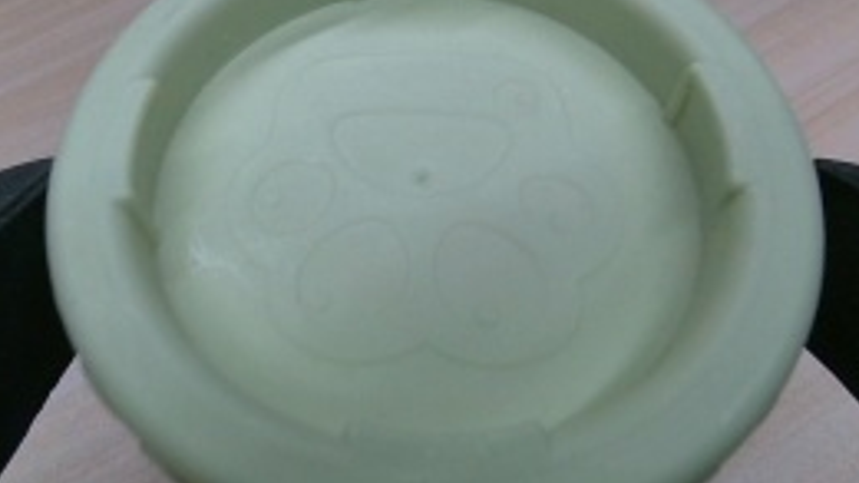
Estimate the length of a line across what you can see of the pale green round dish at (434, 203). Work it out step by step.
Physical size ≈ 7.5 cm
Edges: (51, 223), (817, 223)
Size in pixels = 817 − 51 = 766 px
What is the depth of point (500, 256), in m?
0.079
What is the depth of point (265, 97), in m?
0.091
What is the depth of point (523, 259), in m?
0.079
